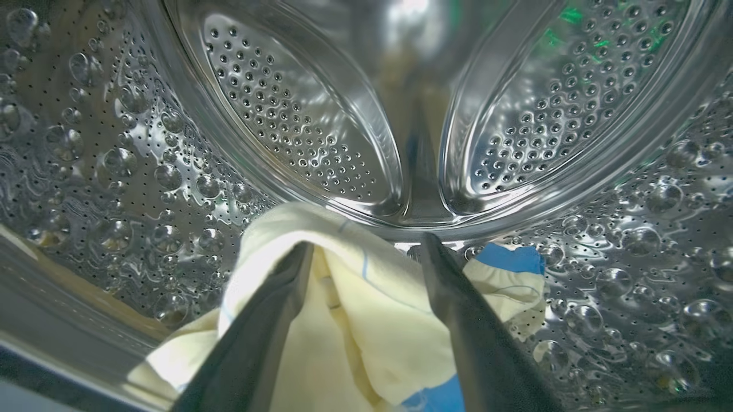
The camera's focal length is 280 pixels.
[request] Next, the distance between the surface at (445, 223) and the surface at (489, 219). Give it in m. Return JSON.
[reply] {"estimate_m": 0.053}
[request] As seen in the photo, which lies farther from the camera: the surface at (445, 223) or the surface at (505, 278)? Return JSON.
[reply] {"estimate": "surface at (445, 223)"}
[request] depth from camera for the surface at (489, 219)
Give it in m. Return JSON.
[reply] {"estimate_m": 0.351}
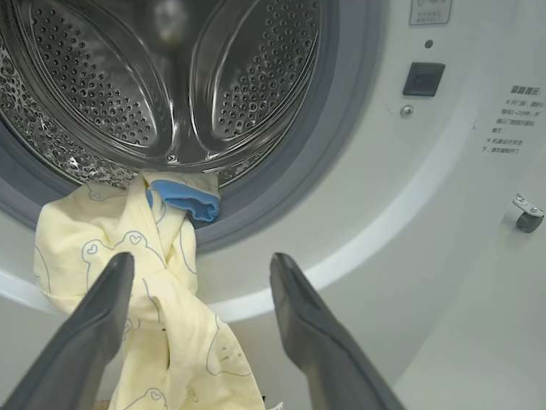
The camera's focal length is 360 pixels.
[request] Next, the distance between the surface at (18, 233) and the surface at (494, 72). Give it in m. Return JSON.
[reply] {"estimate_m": 0.383}
[request] As seen in the photo, which lies farther from the camera: the surface at (535, 391) or the surface at (18, 233)? Return JSON.
[reply] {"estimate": "surface at (535, 391)"}
[request] depth from camera for the surface at (443, 362)
Give it in m. Return JSON.
[reply] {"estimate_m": 0.647}
